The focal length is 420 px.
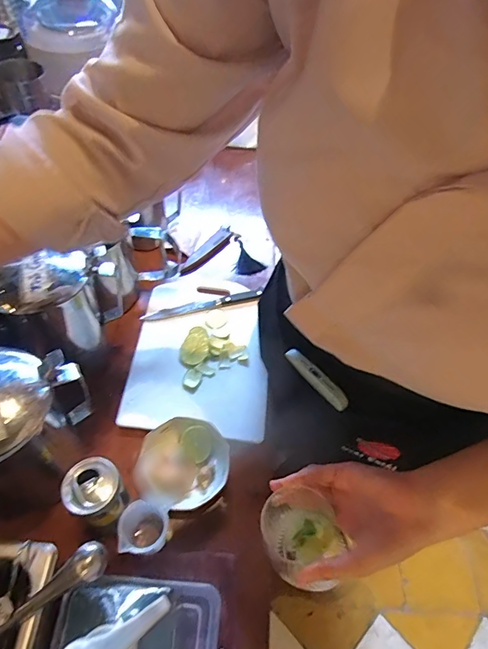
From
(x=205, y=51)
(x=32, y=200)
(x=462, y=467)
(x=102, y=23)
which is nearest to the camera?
(x=205, y=51)

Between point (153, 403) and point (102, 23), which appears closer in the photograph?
point (153, 403)

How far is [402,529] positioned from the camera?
32.4cm

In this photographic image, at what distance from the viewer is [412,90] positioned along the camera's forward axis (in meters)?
0.171

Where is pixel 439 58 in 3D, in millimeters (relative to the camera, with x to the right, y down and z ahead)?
(77, -105, 163)

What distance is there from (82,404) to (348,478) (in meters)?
0.331

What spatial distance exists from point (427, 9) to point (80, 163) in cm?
23.2

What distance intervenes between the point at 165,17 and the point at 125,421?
50.3 cm

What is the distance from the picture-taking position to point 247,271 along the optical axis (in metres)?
0.812

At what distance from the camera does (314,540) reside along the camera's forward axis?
0.466 metres

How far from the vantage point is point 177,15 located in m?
0.225

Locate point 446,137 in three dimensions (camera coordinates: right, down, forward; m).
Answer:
(0.084, -0.078, 0.173)

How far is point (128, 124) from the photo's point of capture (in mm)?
280

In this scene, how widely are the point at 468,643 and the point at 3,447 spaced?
52.04 inches

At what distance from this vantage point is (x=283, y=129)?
0.236m

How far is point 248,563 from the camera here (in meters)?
0.538

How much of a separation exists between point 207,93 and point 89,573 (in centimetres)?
34.4

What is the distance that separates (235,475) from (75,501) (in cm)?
23.6

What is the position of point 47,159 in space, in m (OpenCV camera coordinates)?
(-0.139, -0.116, 0.291)

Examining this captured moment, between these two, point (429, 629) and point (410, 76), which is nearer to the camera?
point (410, 76)

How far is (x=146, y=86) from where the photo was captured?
25.5cm

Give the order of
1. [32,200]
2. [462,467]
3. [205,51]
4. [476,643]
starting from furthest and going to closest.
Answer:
1. [476,643]
2. [462,467]
3. [32,200]
4. [205,51]

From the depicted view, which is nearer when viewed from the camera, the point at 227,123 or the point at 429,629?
the point at 227,123
